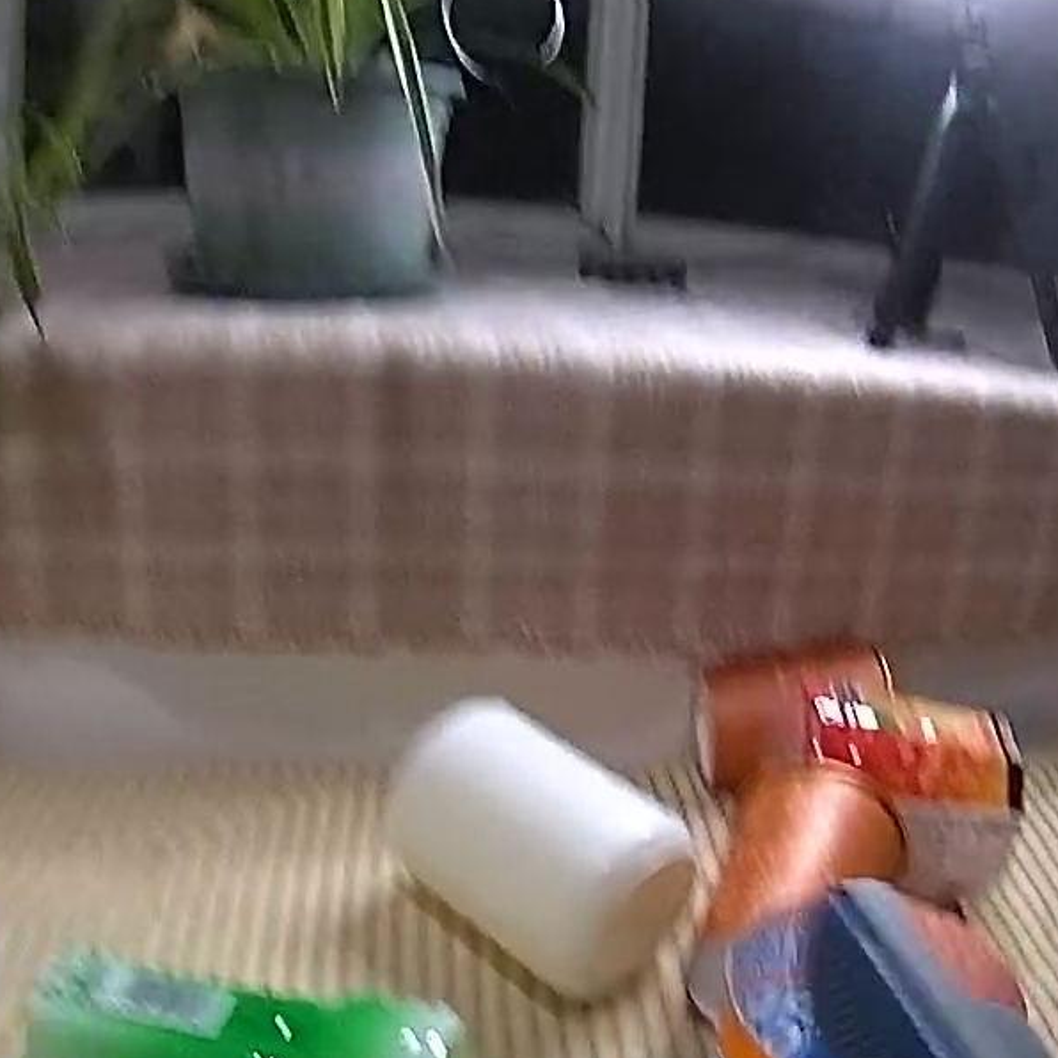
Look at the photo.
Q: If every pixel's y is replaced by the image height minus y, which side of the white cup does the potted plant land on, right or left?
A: Left
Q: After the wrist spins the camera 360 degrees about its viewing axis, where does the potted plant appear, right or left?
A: Left
